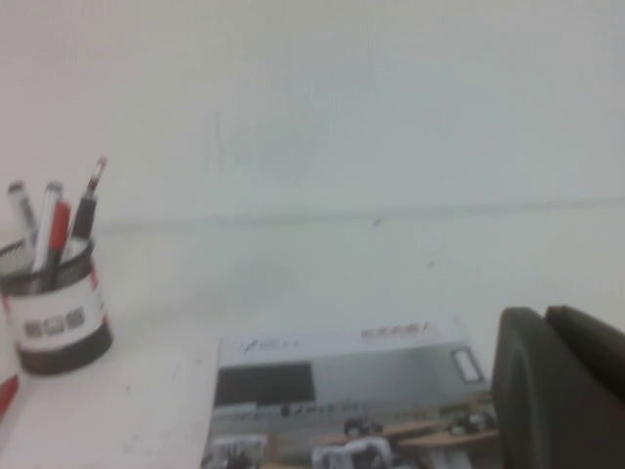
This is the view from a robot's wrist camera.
How much extra depth does pixel (459,66) have over the holder @ (54,313)? Report lengths in cm. Just the number. 23.2
Find the distance between the red pen @ (59,228) and the camera. Report lengths in cm. Just the number. 54.0
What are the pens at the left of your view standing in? a round cup
Of pixel (230,309) and the grey brochure @ (342,382), which lies nearer to the camera? grey brochure @ (342,382)
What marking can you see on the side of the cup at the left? It has a white band with dark, blurry, letter-like marks on it.
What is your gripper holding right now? nothing visible
